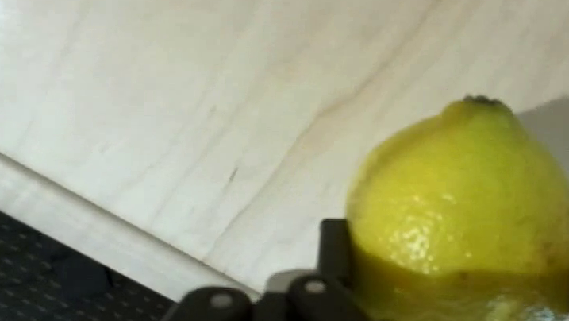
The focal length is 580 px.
i need the depth for the point at (381, 165)
Roughly is fine.

~15 cm

i need the depth for the point at (168, 172)
Roughly is fine.

~23 cm

i need the depth for the point at (237, 246)
Roughly is fine.

~24 cm

i need the depth for the point at (123, 40)
Roughly is fine.

~22 cm

i need the depth for the point at (474, 307)
Roughly is fine.

~13 cm

i need the depth for the point at (276, 16)
Roughly is fine.

~22 cm

Estimate how far from the lens the point at (315, 171) is. Roughly is fine.

~23 cm

How distant is the point at (123, 40) from the point at (276, 16)? Roughly is fine.

~6 cm

